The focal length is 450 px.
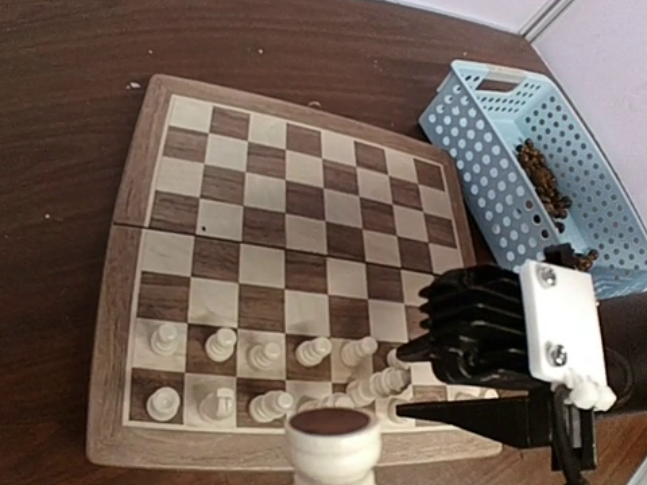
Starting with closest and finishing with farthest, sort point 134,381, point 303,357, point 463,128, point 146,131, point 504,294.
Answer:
point 504,294, point 134,381, point 303,357, point 146,131, point 463,128

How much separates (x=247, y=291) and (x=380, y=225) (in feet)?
0.408

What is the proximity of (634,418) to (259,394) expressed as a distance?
1.507 ft

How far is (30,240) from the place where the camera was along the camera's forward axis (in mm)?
260

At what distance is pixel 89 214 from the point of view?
0.286 meters

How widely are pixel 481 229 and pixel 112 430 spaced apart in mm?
366

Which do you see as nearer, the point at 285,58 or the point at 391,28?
the point at 285,58

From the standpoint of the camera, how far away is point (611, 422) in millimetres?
405

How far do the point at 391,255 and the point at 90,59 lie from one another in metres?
0.310

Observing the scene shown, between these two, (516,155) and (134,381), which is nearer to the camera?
(134,381)

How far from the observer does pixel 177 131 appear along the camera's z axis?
31.6 centimetres

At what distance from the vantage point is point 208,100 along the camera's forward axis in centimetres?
34.2

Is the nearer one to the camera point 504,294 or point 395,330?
point 504,294

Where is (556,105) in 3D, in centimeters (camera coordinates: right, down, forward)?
(29.7, -18.2, 51.8)

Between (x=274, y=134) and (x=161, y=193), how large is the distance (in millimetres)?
108

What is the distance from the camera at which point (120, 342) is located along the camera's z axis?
234 millimetres

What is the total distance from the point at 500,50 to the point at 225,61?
51.3 cm

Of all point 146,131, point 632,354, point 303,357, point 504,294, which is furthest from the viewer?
point 146,131

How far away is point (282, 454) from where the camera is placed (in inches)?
9.52

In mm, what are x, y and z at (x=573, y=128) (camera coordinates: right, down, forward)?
(313, -150, 504)

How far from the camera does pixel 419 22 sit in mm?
610

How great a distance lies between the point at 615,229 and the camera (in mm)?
482

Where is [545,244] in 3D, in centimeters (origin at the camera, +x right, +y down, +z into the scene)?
(19.5, -0.1, 36.8)
